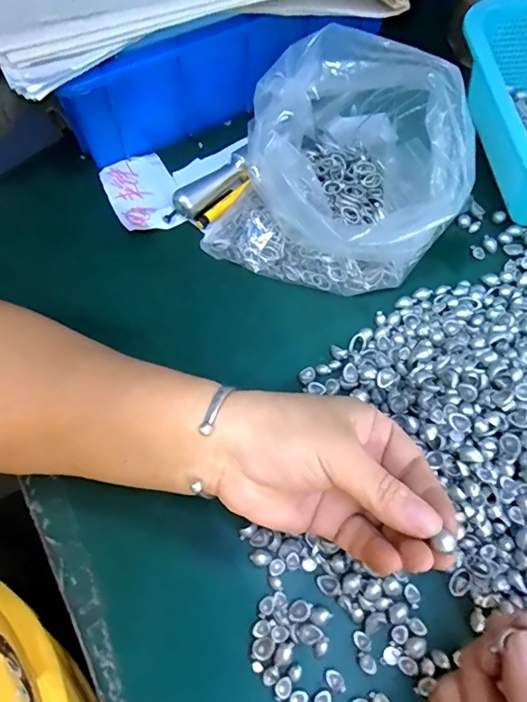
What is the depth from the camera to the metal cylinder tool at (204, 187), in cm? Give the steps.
Edge pixels: (165, 218), (246, 165)
Physical size parallel to the image plane ~ 7.3 cm
Size in the image = sqrt((246 - 165)**2 + (218 - 165)**2) = 97 px
Focal length ~ 480 px
Depth = focal length * physical size / size in the image = 480 * 7.3 / 97 = 36.1 cm
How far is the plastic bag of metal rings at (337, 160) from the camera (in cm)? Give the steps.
Edge pixels: (394, 40), (305, 286)
Physical size parallel to the image plane ~ 17.7 cm
Size in the image = sqrt((394 - 305)**2 + (286 - 40)**2) = 262 px
Depth = focal length * physical size / size in the image = 480 * 17.7 / 262 = 32.4 cm
